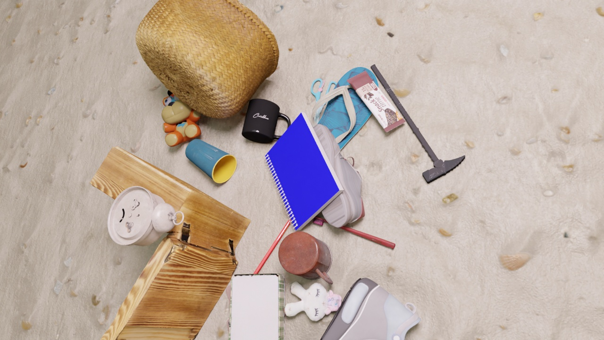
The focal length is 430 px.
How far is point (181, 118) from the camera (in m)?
1.103
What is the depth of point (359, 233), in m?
0.934
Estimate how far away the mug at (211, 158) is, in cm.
108.7
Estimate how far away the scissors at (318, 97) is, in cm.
106.9
